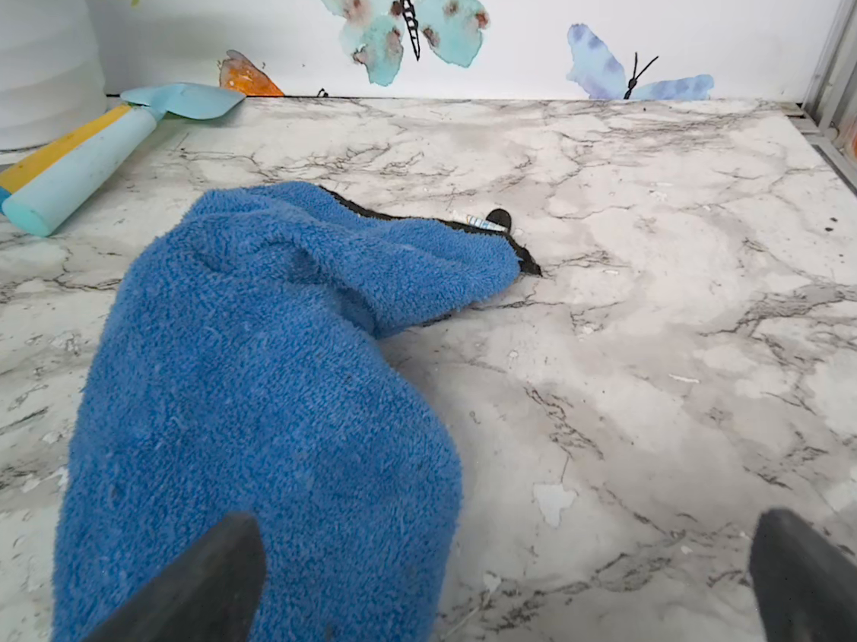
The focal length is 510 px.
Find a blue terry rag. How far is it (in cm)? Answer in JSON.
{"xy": [249, 404], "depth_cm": 15.8}
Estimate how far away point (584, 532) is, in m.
0.180
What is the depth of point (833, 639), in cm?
7.1
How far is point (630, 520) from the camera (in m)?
0.183
